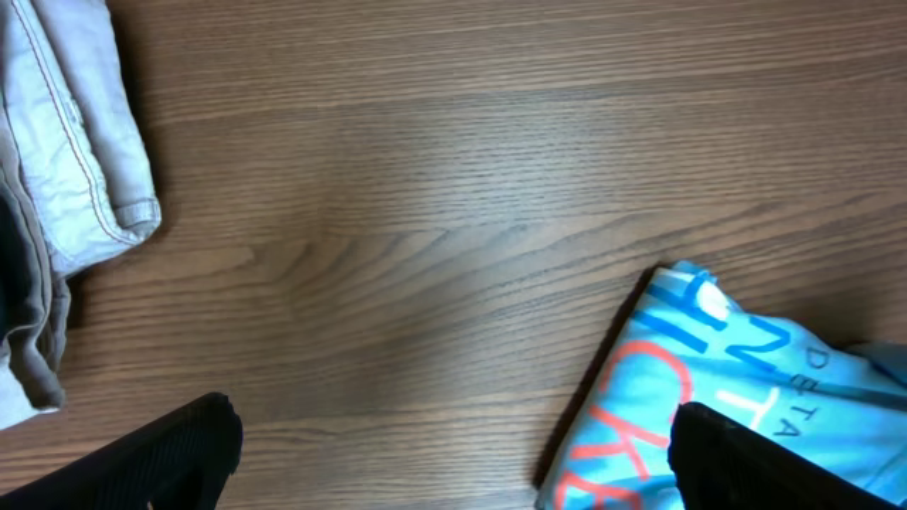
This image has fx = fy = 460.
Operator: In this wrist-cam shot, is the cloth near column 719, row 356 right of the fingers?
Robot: Yes.
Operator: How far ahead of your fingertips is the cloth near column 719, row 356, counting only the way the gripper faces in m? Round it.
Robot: 0.16 m.
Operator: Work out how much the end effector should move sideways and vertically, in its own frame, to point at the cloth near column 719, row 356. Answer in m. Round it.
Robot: 0.17 m to the right / 0.11 m down.
